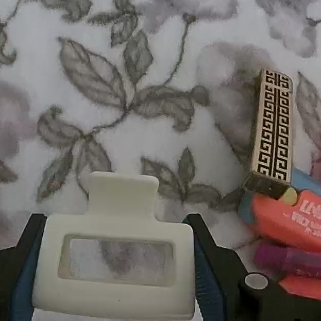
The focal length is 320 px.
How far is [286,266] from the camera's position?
149 millimetres

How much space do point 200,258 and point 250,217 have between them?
0.069 m

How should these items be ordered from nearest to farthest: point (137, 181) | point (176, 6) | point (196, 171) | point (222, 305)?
point (222, 305)
point (137, 181)
point (196, 171)
point (176, 6)

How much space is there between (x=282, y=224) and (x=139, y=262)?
0.247 ft

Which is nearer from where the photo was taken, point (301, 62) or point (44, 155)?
point (44, 155)

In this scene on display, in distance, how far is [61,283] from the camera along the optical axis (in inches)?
3.41

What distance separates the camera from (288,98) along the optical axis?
0.549ft

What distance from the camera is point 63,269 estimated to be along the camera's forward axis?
0.301 ft

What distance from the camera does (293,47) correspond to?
0.203 m

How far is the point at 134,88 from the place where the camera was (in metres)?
0.176

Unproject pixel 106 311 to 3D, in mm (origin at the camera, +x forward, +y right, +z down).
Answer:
(87, -15, 46)

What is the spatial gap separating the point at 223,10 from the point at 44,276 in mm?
196

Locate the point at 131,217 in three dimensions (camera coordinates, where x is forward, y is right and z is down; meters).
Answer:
(0.105, -0.009, 0.019)

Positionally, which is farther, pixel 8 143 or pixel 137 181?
pixel 8 143

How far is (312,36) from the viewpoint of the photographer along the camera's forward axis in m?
0.210

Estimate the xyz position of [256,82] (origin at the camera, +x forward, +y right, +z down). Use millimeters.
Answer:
(190, 62, -48)

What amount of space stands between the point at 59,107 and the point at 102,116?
24 mm

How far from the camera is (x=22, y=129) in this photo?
160 mm

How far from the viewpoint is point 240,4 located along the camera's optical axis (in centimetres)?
20.4

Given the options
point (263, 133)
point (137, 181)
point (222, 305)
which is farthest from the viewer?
point (263, 133)

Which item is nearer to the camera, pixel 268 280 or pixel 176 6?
pixel 268 280

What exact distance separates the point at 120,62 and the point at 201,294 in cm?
13.6

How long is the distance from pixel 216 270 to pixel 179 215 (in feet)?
0.259
